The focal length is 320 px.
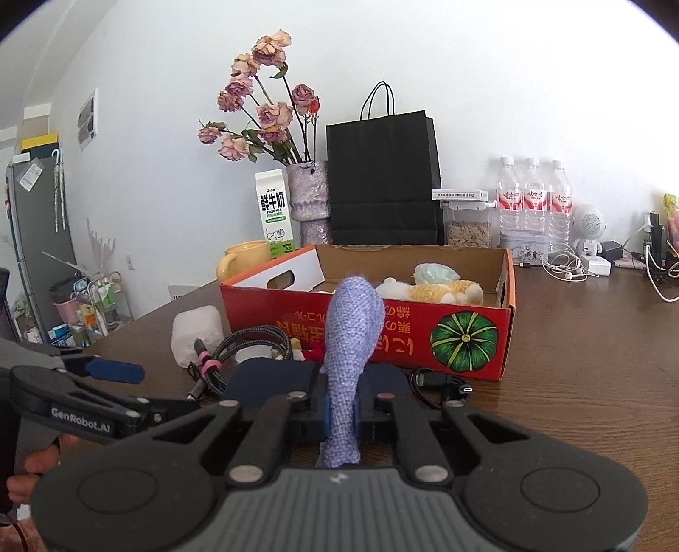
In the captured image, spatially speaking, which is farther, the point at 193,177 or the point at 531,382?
the point at 193,177

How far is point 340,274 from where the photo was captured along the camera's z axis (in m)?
0.546

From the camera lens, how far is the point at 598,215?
1.620 ft

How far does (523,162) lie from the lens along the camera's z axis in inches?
22.50

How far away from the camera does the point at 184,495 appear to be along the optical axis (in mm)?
45

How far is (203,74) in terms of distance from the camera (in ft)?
2.784

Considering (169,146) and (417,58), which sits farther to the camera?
(169,146)

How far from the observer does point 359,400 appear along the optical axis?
0.348 feet

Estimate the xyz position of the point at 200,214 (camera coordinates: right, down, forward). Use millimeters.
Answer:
(-537, -353, 1089)

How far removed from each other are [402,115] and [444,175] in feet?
0.606

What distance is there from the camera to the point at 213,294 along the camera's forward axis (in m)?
0.592

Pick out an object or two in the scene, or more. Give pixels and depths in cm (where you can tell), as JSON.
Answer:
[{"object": "black USB cable", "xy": [441, 380]}, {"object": "red cardboard box", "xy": [395, 336], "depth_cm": 27.9}, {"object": "purple knitted pouch", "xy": [350, 340], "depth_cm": 12.9}]

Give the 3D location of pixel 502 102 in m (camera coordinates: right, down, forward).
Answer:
(0.376, -0.473, 0.550)

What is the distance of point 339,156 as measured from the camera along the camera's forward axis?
679 mm

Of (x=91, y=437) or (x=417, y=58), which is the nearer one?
(x=91, y=437)

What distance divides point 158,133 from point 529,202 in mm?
1391

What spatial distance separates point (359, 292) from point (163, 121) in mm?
1383

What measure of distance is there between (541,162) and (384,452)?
702mm
